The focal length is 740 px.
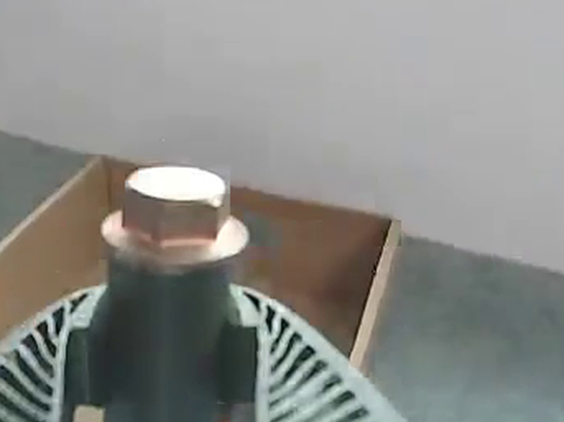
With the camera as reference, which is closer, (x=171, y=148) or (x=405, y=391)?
(x=405, y=391)

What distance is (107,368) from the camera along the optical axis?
0.116m

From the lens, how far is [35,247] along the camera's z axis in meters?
0.396

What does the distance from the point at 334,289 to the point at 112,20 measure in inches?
9.14

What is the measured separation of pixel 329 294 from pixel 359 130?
0.359ft

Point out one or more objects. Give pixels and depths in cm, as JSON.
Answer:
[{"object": "dark sleeve", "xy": [158, 357], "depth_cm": 11.2}, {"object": "copper bolt", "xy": [173, 214], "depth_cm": 10.7}, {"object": "pale wall", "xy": [375, 20], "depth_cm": 43.8}]

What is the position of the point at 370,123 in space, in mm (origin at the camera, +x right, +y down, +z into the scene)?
(57, -56, 479)

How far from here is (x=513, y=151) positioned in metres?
0.458

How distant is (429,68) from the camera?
0.445 meters

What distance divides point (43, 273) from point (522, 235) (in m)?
0.294

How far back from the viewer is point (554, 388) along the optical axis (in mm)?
410

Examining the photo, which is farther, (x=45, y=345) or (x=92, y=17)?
(x=92, y=17)

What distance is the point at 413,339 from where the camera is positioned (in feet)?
1.415

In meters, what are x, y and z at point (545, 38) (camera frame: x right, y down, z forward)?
(0.143, -0.095, 0.415)

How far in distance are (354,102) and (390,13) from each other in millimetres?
64

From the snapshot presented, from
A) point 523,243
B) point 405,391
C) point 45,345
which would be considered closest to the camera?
point 45,345

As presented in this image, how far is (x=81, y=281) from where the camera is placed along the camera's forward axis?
0.453 m

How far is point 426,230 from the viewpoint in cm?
50.9
